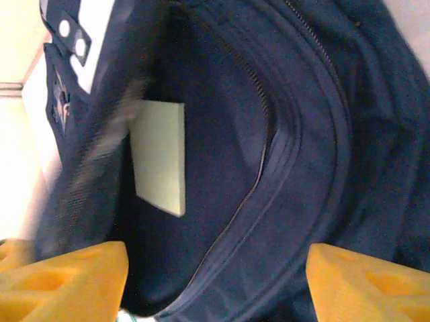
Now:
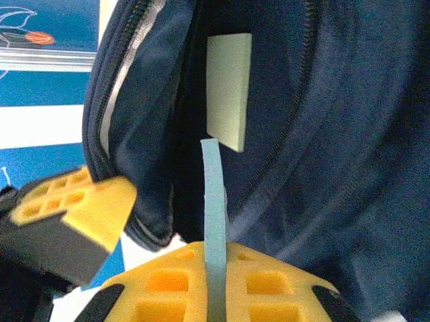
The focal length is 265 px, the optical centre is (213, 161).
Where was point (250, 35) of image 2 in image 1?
[183, 105]
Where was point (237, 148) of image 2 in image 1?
[179, 212]
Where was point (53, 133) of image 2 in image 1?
out of view
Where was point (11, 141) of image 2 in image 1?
out of view
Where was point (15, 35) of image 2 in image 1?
out of view
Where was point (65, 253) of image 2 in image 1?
out of view
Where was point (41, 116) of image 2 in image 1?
out of view
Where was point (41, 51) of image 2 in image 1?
out of view
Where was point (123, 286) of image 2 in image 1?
on the gripper
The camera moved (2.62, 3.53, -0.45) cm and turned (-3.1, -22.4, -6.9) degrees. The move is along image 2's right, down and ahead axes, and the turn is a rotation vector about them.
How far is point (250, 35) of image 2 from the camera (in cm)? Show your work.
Match in image 1: (183, 105)
Lens distortion: small
Without the rotation = (183, 105) rotated by (3.1, 22.4, 6.9) degrees = (297, 90)
Parallax in y = 90 - 35 = 55 px
Pixels from centre = 90 - 161 = -71 px
Depth = (focal length * move down - pixels from centre * move ahead) / parallax = (265 * 3.53 - (-71) * (-0.45)) / 55 = (935.45 - 31.95) / 55 = 903.5 / 55 = 16.4 cm
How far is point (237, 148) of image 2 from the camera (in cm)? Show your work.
Match in image 1: (179, 212)
Lens distortion: small
Without the rotation = (179, 212) rotated by (3.1, 22.4, 6.9) degrees = (279, 200)
Parallax in y = 200 - 148 = 52 px
Pixels from centre = 200 - 161 = 39 px
Depth = (focal length * move down - pixels from centre * move ahead) / parallax = (265 * 3.53 - 39 * (-0.45)) / 52 = (935.45 - (-17.55)) / 52 = 953 / 52 = 18.3 cm
